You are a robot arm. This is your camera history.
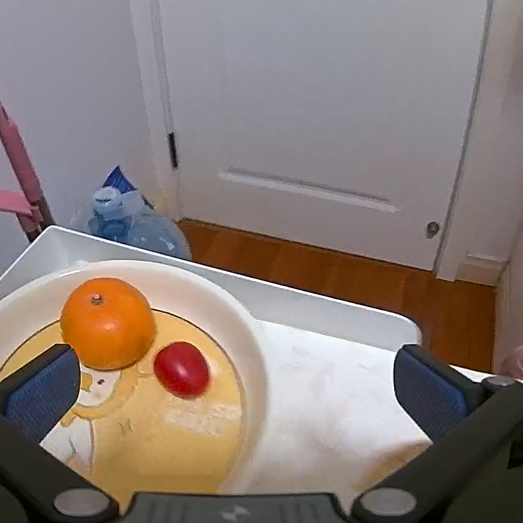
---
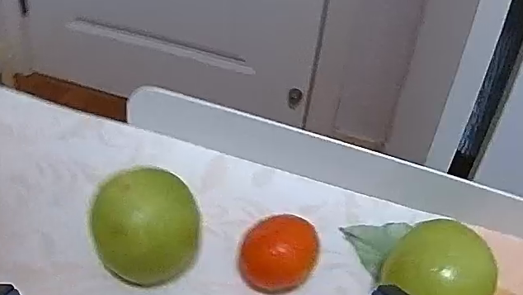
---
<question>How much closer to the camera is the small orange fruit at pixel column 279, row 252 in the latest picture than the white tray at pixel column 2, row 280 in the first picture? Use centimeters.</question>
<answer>6 centimetres</answer>
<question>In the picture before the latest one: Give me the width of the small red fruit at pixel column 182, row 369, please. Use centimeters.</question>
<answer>Approx. 3 centimetres</answer>
